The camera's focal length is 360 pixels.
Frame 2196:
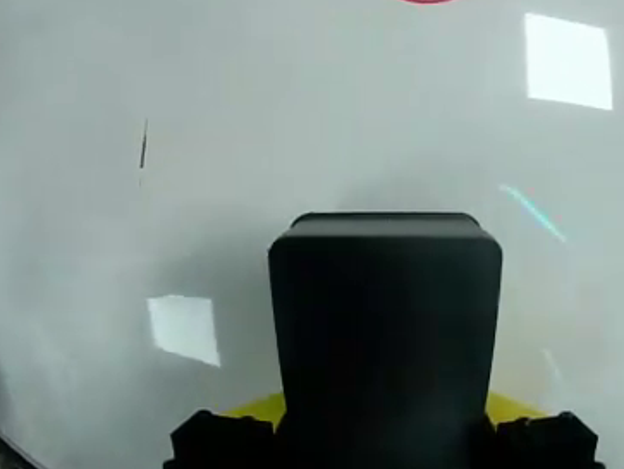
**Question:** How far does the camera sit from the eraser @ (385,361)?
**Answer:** The camera sees the eraser @ (385,361) at a depth of 7.4 cm.

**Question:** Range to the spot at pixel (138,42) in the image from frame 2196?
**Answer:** The range from the camera to the spot at pixel (138,42) in the image from frame 2196 is 11.9 cm.

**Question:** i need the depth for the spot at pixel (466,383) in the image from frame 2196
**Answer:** Measured from the camera, the spot at pixel (466,383) in the image from frame 2196 is 7.2 cm away.

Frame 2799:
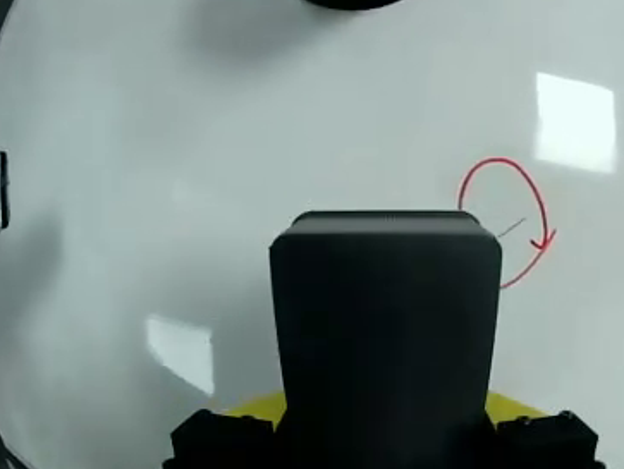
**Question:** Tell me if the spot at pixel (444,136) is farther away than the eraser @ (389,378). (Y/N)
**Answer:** Y

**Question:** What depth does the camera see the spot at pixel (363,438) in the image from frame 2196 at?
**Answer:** The depth of the spot at pixel (363,438) in the image from frame 2196 is 7.8 cm.

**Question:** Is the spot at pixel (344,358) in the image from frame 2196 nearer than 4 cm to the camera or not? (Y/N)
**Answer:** N

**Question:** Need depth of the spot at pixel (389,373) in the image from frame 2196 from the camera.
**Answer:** The distance between the camera and the spot at pixel (389,373) in the image from frame 2196 comes out to 7.5 cm.

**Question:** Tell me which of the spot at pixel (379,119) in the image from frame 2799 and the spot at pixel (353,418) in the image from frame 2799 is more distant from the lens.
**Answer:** Of the spot at pixel (379,119) in the image from frame 2799 and the spot at pixel (353,418) in the image from frame 2799, the more remote from the camera is the spot at pixel (379,119) in the image from frame 2799.

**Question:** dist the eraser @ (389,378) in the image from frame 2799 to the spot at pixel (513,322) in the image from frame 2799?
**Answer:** Going straight from the eraser @ (389,378) in the image from frame 2799 to the spot at pixel (513,322) in the image from frame 2799 covers 10.1 cm.

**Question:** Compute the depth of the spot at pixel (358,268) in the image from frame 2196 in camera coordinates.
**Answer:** Measured from the camera, the spot at pixel (358,268) in the image from frame 2196 is 7.2 cm away.

